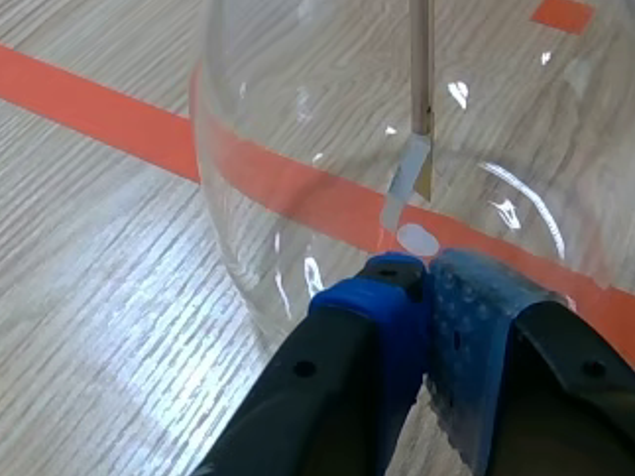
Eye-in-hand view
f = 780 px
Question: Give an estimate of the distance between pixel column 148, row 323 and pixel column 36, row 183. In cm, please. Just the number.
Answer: 6.4

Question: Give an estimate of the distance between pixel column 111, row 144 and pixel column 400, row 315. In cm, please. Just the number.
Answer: 14.3

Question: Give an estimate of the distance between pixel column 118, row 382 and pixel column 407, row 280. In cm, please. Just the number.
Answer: 8.8

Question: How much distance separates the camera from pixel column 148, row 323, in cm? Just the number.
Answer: 19.5

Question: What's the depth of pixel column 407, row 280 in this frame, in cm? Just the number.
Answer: 12.9

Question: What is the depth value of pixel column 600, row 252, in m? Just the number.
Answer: 0.195

